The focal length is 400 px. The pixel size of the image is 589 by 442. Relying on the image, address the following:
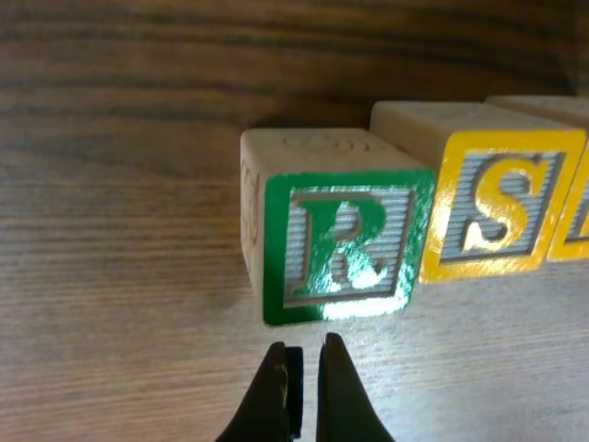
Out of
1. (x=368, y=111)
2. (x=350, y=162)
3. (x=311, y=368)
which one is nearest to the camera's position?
(x=350, y=162)

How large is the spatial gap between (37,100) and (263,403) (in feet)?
0.23

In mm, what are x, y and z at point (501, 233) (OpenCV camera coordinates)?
(40, 3, 77)

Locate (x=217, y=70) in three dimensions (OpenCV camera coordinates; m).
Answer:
(-0.016, -0.031, 0.082)

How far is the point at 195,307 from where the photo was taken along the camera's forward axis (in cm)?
10.4

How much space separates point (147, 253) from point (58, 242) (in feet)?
0.06

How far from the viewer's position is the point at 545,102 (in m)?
0.09

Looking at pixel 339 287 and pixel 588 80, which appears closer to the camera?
pixel 339 287

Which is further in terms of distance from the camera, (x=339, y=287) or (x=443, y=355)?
(x=443, y=355)

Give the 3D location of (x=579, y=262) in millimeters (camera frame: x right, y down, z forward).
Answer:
(96, 14, 133)

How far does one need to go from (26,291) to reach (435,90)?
4.20 inches

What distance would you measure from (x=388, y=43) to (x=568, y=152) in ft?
0.14

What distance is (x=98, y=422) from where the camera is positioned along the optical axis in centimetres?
11.2

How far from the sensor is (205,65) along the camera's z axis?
0.265ft

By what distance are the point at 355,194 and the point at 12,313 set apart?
85 mm

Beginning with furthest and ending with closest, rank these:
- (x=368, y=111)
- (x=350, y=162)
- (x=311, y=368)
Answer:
(x=311, y=368) > (x=368, y=111) > (x=350, y=162)

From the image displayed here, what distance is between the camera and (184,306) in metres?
0.10

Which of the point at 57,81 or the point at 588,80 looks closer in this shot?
the point at 57,81

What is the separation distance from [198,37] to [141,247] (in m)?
0.05

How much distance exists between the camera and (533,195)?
76 millimetres

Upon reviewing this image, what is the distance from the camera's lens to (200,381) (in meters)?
0.12

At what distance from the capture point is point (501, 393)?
0.15 metres

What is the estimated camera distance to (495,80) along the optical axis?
98 mm
